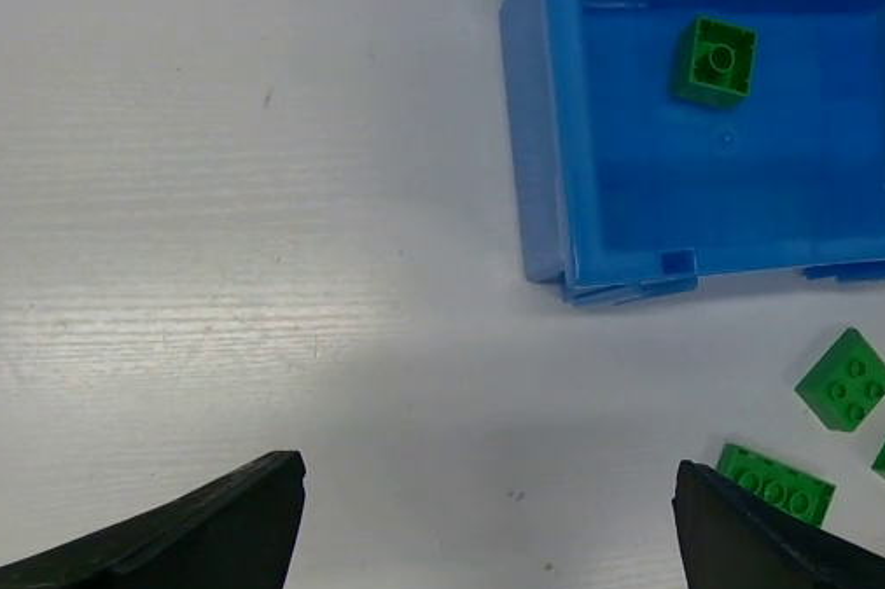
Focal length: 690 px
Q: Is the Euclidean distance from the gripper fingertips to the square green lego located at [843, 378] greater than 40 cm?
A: No
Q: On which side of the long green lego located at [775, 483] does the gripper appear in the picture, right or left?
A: Left
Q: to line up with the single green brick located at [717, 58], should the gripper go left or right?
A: Right
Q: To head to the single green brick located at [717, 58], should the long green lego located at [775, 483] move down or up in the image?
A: Up
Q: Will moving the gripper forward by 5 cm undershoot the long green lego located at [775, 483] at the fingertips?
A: Yes
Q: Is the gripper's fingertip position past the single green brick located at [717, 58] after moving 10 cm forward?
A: No
